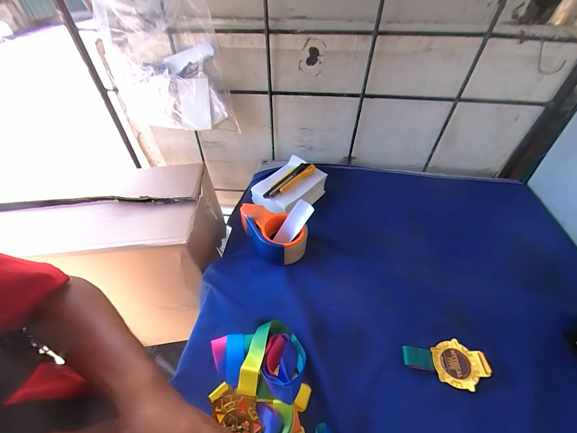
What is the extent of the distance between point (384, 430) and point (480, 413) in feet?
0.401

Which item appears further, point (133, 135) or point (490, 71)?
point (133, 135)

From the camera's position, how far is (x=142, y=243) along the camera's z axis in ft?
1.489

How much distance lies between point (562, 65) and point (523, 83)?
0.059 m

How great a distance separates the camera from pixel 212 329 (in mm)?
412

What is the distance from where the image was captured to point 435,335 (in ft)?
1.313

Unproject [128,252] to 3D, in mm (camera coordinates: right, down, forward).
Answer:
(-286, 63, 461)

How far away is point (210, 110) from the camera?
596mm

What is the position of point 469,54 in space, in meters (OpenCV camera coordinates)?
(0.353, -0.318, 0.506)

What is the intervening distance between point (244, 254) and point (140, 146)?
1.716ft

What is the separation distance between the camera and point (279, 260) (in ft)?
1.611

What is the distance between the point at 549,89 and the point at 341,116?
0.421m

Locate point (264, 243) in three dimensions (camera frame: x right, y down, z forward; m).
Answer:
(-0.042, 0.049, 0.466)

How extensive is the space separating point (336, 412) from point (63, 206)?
0.593 metres

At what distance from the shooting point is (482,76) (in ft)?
1.734

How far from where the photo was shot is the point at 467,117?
0.597m

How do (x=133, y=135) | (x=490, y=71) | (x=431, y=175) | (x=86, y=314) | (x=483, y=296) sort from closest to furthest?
(x=86, y=314) → (x=483, y=296) → (x=490, y=71) → (x=431, y=175) → (x=133, y=135)

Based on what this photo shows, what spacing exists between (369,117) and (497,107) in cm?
27.6

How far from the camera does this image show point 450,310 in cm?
42.3

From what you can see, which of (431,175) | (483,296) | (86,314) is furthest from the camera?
(431,175)

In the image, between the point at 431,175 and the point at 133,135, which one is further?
the point at 133,135

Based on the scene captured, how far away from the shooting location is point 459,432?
1.031 feet
